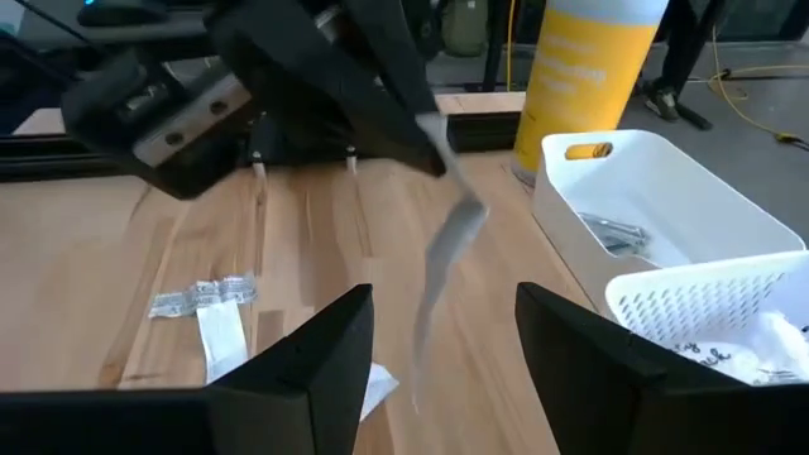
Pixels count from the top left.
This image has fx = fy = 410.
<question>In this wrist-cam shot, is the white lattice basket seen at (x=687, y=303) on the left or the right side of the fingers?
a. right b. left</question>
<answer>a. right</answer>
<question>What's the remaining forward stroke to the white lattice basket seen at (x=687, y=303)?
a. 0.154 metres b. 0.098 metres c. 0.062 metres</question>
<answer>a. 0.154 metres</answer>
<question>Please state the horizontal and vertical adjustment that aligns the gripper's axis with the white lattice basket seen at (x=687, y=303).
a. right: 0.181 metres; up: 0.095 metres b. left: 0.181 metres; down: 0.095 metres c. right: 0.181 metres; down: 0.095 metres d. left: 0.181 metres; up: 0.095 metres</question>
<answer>c. right: 0.181 metres; down: 0.095 metres</answer>
